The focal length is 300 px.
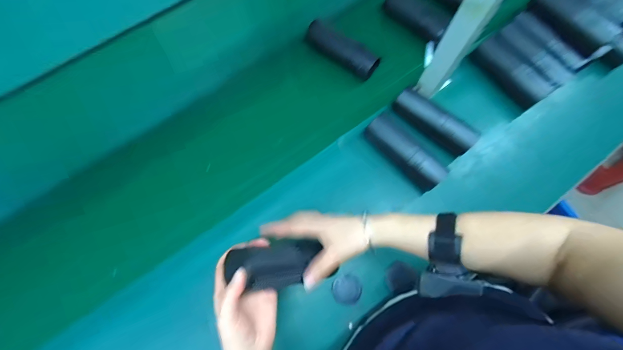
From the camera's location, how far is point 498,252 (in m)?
0.329

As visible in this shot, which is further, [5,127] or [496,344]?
[5,127]

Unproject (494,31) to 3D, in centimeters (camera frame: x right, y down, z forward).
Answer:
(36.9, -28.9, 60.3)

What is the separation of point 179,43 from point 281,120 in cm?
40.4

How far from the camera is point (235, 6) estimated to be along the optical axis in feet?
3.139

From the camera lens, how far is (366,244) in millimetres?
380

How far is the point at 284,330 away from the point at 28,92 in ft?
3.038

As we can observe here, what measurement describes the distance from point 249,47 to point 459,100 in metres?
0.691

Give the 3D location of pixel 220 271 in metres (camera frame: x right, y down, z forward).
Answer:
(-0.113, 0.121, 0.374)

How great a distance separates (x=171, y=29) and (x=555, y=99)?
1.032m

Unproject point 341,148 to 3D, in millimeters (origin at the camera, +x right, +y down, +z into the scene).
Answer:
(60, -54, 603)

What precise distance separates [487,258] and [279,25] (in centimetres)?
94.0

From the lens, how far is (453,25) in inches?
18.61

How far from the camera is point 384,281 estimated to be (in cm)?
50.8

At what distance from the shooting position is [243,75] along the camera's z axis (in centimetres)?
104.0

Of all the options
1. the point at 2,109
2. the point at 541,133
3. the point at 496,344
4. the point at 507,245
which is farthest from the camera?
the point at 2,109

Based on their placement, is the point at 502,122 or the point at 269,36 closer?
the point at 502,122

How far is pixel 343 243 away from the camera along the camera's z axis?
387 mm

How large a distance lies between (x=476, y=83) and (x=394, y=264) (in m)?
0.440

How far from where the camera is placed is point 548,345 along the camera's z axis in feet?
0.603

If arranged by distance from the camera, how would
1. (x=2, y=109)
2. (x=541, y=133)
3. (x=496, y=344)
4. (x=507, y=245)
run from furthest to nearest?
(x=2, y=109)
(x=541, y=133)
(x=507, y=245)
(x=496, y=344)

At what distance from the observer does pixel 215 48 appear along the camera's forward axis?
0.996 m

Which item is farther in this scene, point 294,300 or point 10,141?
point 10,141
